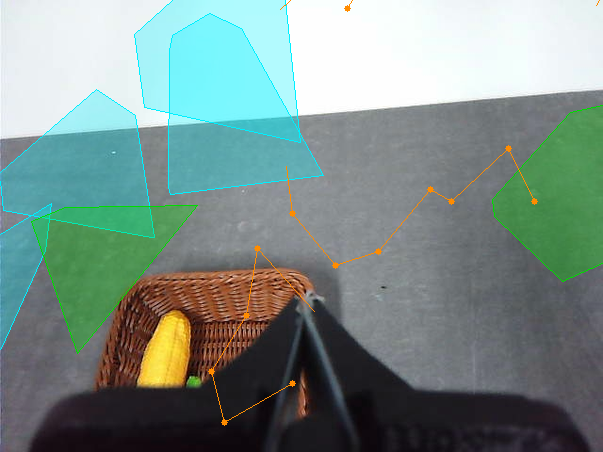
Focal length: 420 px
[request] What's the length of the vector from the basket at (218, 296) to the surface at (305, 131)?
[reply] 286 millimetres
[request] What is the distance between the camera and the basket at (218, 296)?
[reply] 434 millimetres
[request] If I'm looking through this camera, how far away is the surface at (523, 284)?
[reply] 447 millimetres
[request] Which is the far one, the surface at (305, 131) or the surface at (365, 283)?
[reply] the surface at (305, 131)
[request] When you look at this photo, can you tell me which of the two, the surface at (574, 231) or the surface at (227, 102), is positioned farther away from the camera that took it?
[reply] the surface at (227, 102)
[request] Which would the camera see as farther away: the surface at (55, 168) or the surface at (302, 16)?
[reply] the surface at (55, 168)
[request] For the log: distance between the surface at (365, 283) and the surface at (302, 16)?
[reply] 318 millimetres
